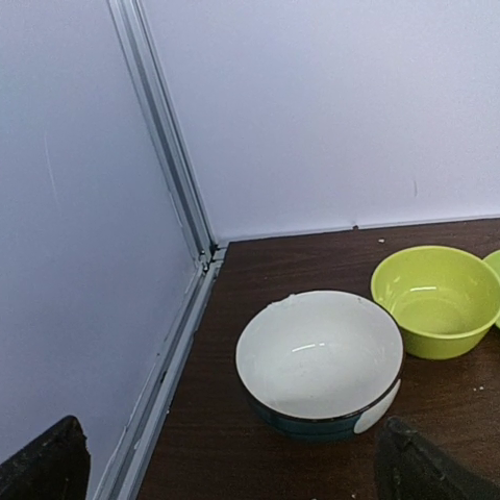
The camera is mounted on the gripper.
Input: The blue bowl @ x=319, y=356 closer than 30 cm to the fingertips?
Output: Yes
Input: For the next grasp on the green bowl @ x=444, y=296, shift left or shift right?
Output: Right
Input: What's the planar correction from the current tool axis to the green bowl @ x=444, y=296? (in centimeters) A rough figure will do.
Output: Right 20 cm and down 6 cm
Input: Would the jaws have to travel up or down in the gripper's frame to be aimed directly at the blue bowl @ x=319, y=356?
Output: Down
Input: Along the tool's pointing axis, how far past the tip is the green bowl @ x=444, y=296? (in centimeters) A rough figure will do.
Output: Approximately 18 cm
